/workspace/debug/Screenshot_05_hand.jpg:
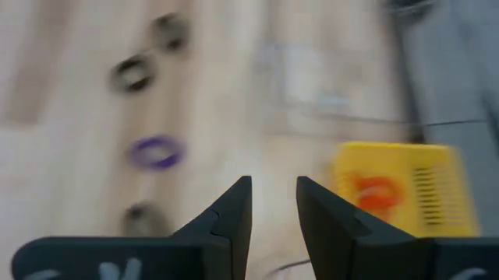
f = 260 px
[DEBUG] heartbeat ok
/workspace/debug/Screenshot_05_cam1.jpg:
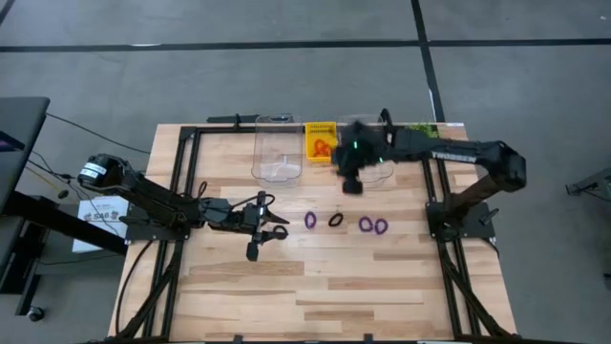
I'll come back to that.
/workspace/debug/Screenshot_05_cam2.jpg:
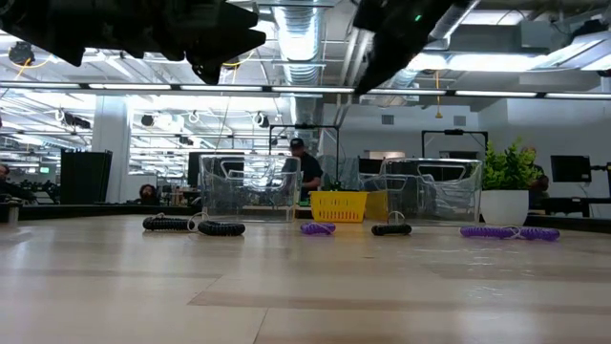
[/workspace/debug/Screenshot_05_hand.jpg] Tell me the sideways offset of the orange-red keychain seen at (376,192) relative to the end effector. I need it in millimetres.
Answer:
right 151
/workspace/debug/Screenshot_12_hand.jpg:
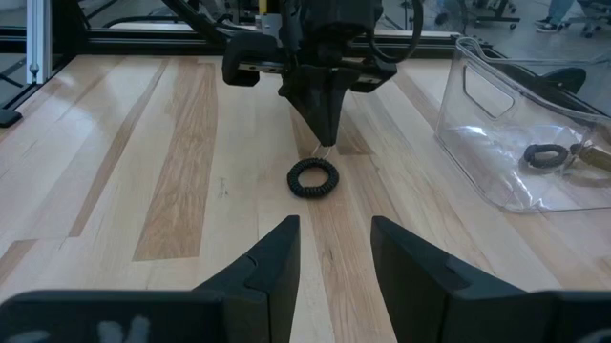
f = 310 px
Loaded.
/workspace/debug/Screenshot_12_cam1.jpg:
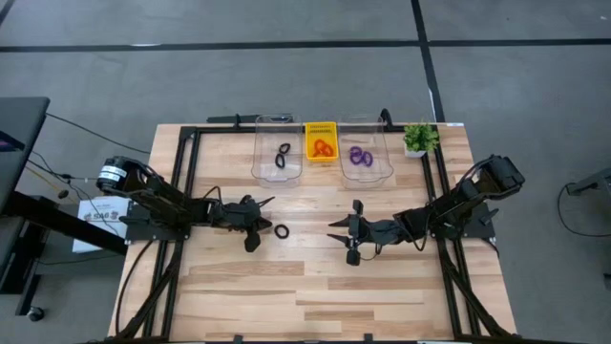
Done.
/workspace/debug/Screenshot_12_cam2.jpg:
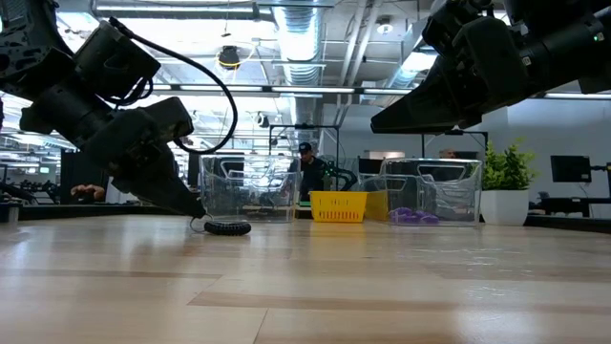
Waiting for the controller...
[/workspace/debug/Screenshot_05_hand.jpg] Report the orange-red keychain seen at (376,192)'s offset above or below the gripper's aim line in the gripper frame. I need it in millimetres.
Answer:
down 120
